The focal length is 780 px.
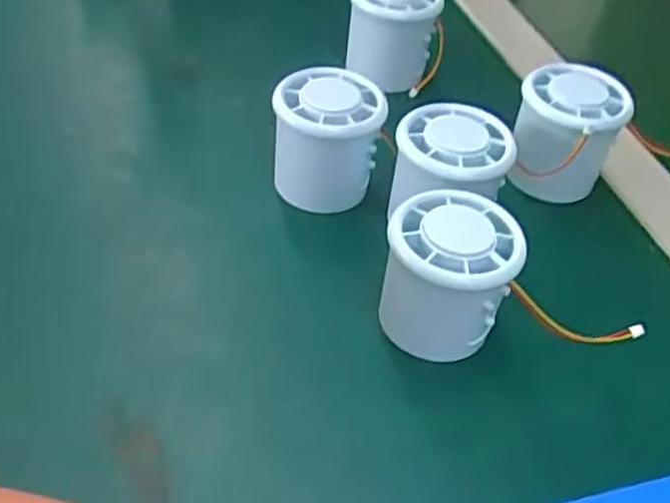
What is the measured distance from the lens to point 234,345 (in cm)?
34.2

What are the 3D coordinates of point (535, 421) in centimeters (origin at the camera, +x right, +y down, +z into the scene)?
(8.5, 7.2, 33.7)

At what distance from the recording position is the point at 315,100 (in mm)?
402

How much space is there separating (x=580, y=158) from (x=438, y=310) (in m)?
0.156

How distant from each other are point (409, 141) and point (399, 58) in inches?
5.42

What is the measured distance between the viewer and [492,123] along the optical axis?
0.398m

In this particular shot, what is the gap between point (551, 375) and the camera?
34.7cm

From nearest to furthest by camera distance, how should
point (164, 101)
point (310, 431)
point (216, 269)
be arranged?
point (310, 431), point (216, 269), point (164, 101)

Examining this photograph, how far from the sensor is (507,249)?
33.4 centimetres

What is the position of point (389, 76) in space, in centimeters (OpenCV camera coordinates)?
(3.6, -11.5, 51.7)

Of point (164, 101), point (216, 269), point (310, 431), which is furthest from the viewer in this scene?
point (164, 101)

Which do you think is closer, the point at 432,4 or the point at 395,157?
the point at 395,157

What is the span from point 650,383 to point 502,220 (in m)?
0.100

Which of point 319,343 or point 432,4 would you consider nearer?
point 319,343

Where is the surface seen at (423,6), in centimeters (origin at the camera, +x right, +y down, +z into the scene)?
(5.5, -15.2, 49.0)

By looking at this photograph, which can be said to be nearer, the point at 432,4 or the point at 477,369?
the point at 477,369

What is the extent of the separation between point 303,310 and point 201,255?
0.063m

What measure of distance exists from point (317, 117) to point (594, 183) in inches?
6.68

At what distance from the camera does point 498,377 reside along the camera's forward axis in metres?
0.347

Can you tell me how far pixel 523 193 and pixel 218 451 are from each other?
0.231 meters

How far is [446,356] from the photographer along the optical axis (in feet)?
1.174

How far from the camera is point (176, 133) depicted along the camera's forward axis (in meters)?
0.446

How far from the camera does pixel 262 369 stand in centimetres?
33.4
